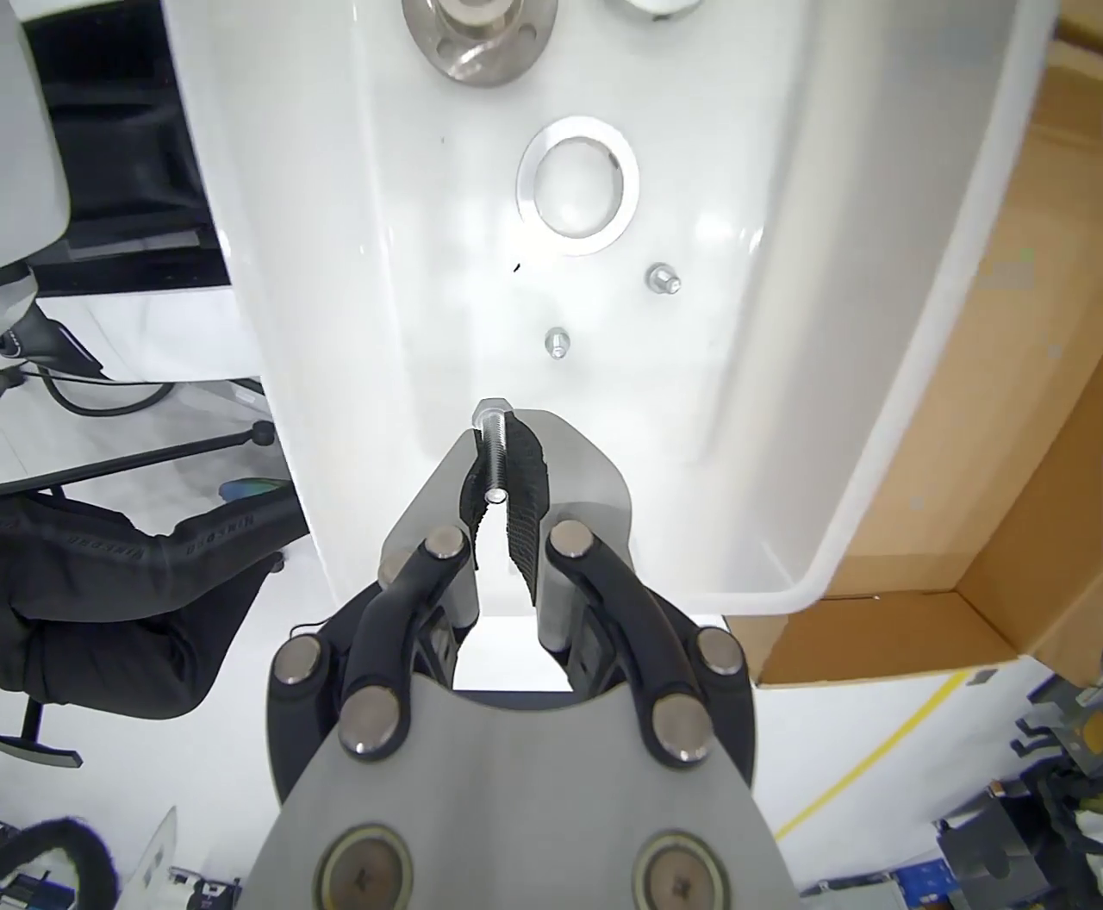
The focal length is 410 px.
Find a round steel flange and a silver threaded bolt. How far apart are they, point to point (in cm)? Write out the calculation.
Round steel flange: pixel (478, 43), depth ≈ 13.8 cm
Silver threaded bolt: pixel (493, 452), depth ≈ 12.5 cm
Difference in the image plane ≈ 14.4 cm
Depth difference = 13.8 - 12.5 = 1.3 cm
Distance = √(difference in the image plane² + depth difference²) = √(14.4² + 1.3²) = 14.5 cm
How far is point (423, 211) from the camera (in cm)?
17.8
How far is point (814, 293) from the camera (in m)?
0.193
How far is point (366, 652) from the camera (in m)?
0.066
